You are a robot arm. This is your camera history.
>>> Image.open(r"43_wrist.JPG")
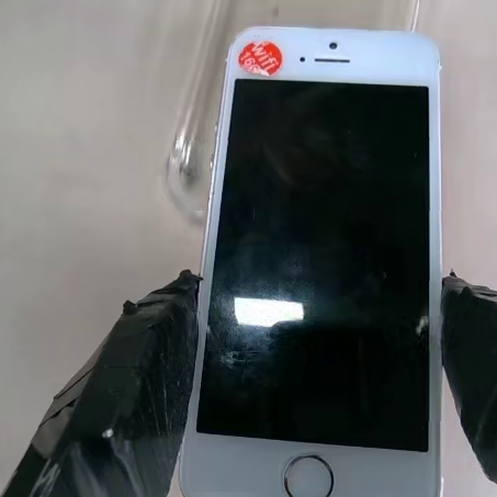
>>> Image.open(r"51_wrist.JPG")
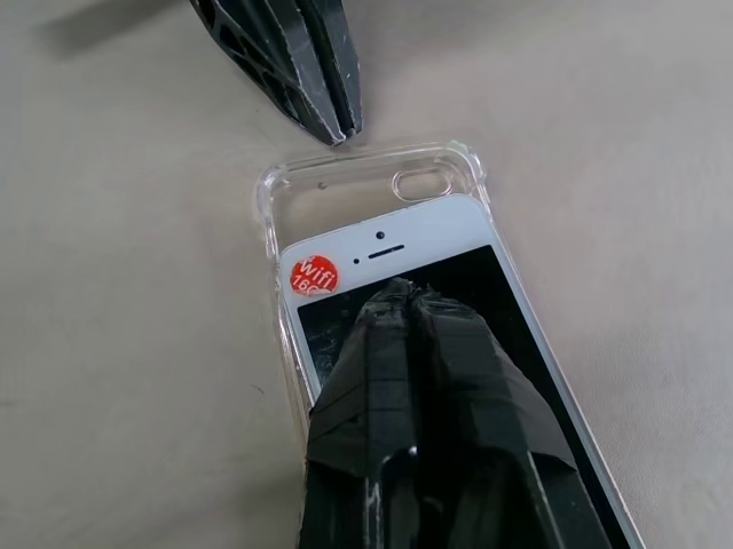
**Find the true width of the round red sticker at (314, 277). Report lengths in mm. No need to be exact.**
11

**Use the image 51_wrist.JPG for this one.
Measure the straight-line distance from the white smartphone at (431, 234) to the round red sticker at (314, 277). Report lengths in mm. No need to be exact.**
30

